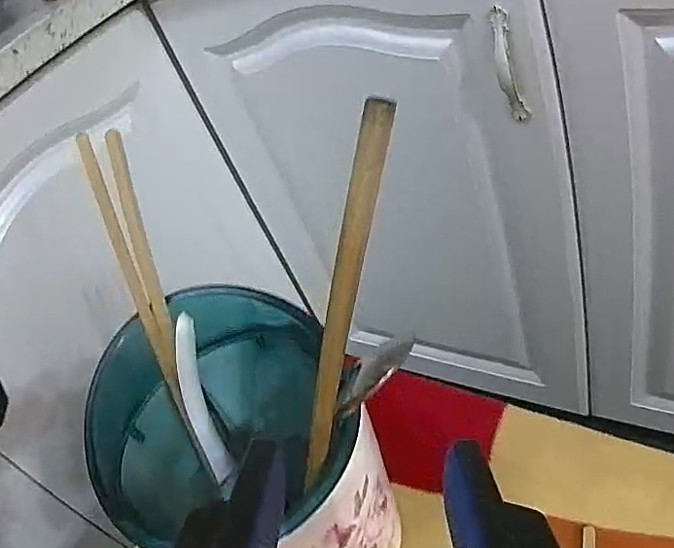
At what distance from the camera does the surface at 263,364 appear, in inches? It's roughly 11.1 inches from the lens.
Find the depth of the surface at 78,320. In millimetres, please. It's about 641 millimetres away.
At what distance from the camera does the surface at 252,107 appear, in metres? Roughly 0.691 metres.
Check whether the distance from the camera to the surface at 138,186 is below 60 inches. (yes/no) Yes.
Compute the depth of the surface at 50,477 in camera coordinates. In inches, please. That's 24.6 inches.
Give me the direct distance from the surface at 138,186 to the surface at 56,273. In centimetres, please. I'd say 14.6 centimetres.
